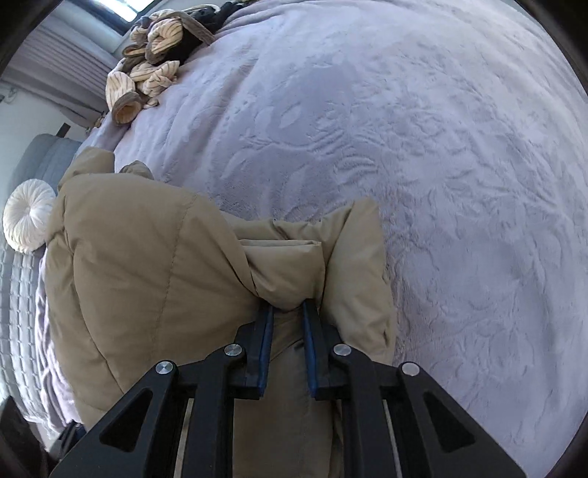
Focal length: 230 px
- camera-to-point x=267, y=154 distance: 18.1 cm
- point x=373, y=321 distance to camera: 10.0 cm
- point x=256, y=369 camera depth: 7.6 cm
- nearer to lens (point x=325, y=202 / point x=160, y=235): Point x=160, y=235
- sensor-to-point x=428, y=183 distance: 12.2 cm
